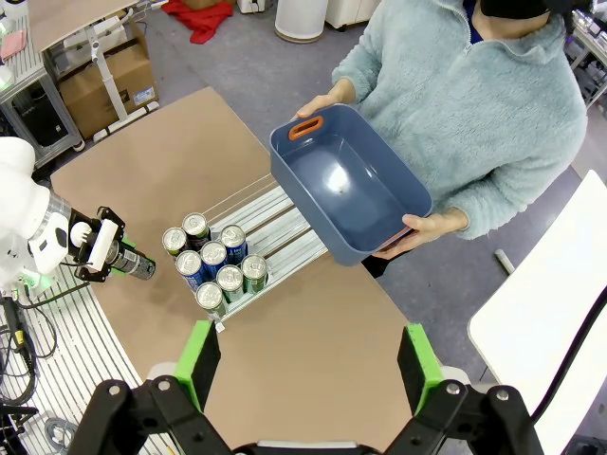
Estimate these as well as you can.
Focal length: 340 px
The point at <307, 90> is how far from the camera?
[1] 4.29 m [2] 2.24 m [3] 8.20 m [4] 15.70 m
2
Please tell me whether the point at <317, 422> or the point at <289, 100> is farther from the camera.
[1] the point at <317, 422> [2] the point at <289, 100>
2
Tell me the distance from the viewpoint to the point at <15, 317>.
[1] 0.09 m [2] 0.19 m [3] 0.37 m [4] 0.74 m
4
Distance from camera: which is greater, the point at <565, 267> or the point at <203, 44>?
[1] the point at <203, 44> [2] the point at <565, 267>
1
